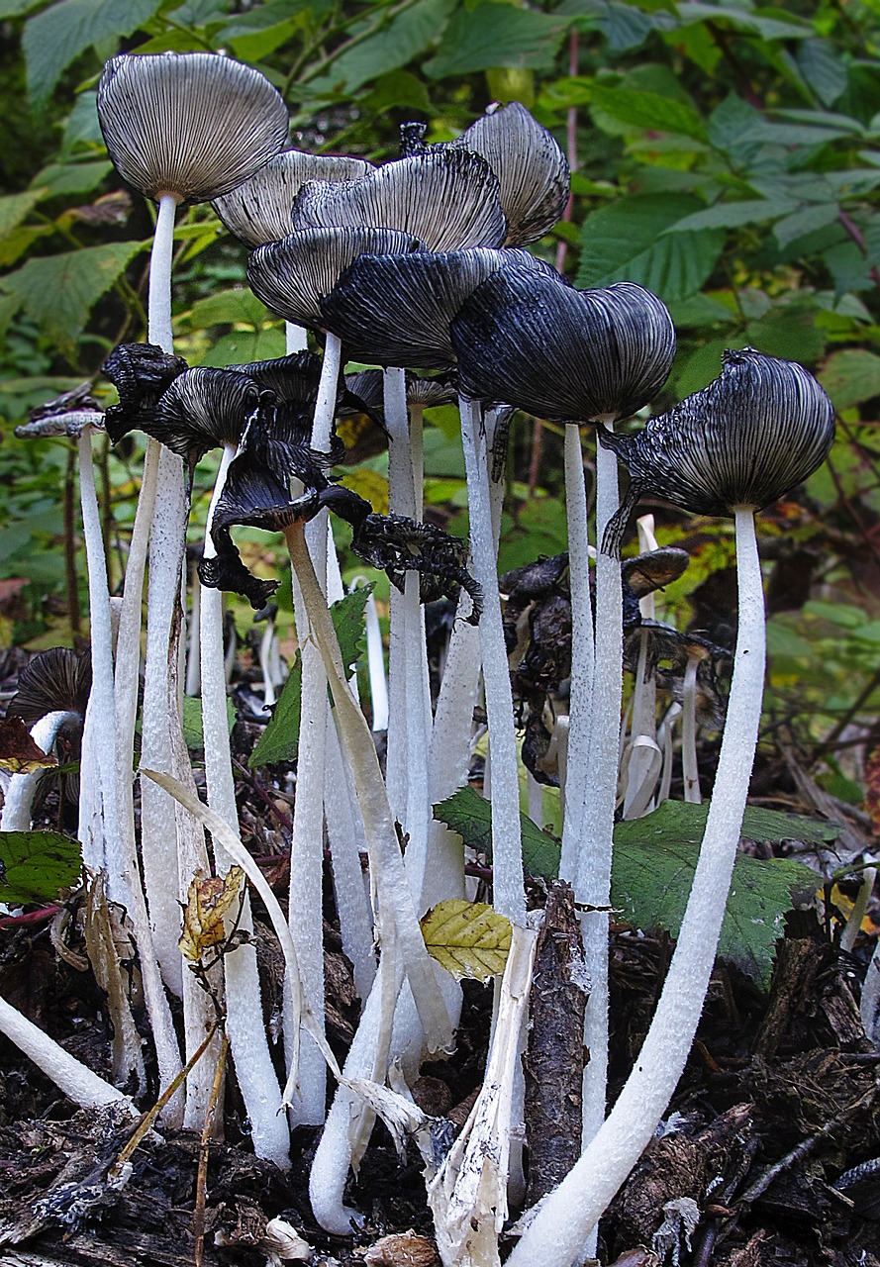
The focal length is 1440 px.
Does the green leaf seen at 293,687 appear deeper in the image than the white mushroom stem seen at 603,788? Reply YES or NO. YES
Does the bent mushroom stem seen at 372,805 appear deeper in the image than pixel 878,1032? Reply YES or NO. NO
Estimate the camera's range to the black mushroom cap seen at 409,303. 0.216 metres
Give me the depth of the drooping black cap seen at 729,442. 0.208 metres
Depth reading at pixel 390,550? 0.222 metres
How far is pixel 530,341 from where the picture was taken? 0.211 metres
